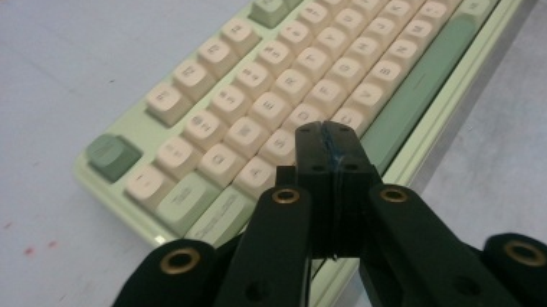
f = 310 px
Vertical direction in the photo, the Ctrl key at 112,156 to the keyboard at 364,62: up.
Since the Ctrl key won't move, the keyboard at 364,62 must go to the left in the image to meet it.
